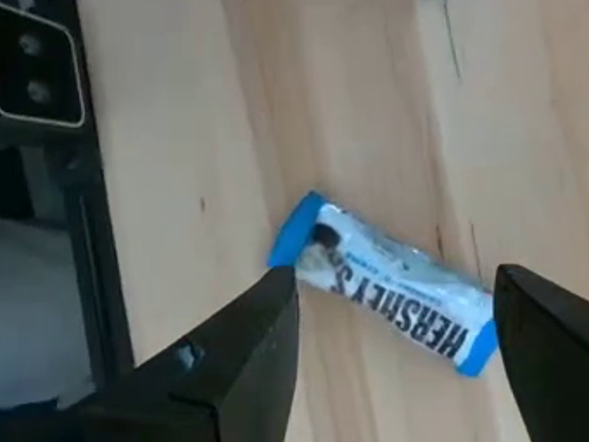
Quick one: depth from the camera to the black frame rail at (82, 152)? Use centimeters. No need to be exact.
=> Close to 24 cm.
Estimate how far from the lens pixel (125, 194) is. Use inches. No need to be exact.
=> Depth: 10 in.
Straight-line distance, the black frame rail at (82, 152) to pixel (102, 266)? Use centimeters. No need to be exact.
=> approx 5 cm
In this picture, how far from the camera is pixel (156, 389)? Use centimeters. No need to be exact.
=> Close to 6 cm.
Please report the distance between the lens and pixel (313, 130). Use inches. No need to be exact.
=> It's 9 in away.
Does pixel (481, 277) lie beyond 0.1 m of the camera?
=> yes
